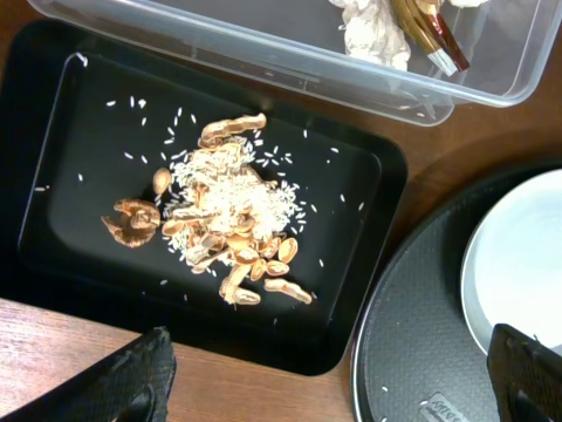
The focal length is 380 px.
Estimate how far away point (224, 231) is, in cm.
29.4
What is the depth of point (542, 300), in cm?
34.4
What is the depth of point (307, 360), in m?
0.304
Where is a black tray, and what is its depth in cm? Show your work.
Location: (43, 258)
Endpoints: (133, 330), (220, 79)
Apparent size = √((220 − 133)² + (330 − 79)²) = 266 px
Actual size ≈ 19.4 cm
Depth = focal length × actual size ÷ apparent size = 380 × 19.4 ÷ 266 = 27.7 cm
